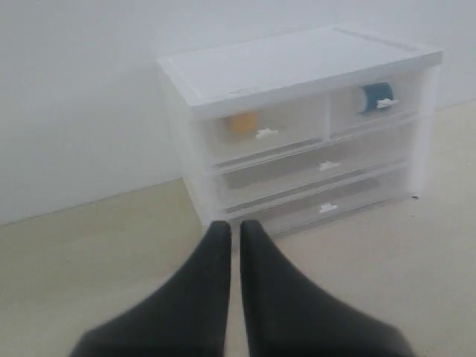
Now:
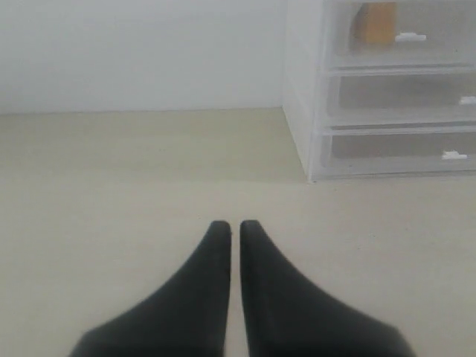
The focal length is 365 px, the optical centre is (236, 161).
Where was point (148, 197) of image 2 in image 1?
[63, 325]
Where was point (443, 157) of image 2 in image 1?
[320, 211]
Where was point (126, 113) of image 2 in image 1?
[23, 222]
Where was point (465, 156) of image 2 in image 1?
[336, 206]
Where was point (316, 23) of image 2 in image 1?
[188, 132]
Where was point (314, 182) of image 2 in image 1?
hidden
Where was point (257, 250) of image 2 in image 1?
on the gripper
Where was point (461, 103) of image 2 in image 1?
[321, 169]
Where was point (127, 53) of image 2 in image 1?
[12, 167]
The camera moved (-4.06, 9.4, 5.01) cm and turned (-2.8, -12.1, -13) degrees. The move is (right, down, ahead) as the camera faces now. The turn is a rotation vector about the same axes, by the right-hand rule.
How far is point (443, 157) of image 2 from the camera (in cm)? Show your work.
Match in image 1: (320, 211)
Lens distortion: small
Without the rotation = (320, 211) rotated by (2.8, 12.1, 13) degrees = (392, 224)
Parallax in y = 224 - 157 = 67 px
Pixels from centre = 224 - 161 = 63 px
Depth = (focal length * move down - pixels from centre * move ahead) / parallax = (365 * 9.4 - 63 * 5.01) / 67 = (3431 - 315.63) / 67 = 3115.37 / 67 = 46.5 cm
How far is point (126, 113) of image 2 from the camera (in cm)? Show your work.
Match in image 1: (23, 222)
Lens distortion: small
Without the rotation = (23, 222) rotated by (2.8, 12.1, 13) degrees = (111, 163)
Parallax in y = 163 - 113 = 50 px
Pixels from centre = 163 - 161 = 2 px
Depth = (focal length * move down - pixels from centre * move ahead) / parallax = (365 * 9.4 - 2 * 5.01) / 50 = (3431 - 10.02) / 50 = 3420.98 / 50 = 68.4 cm
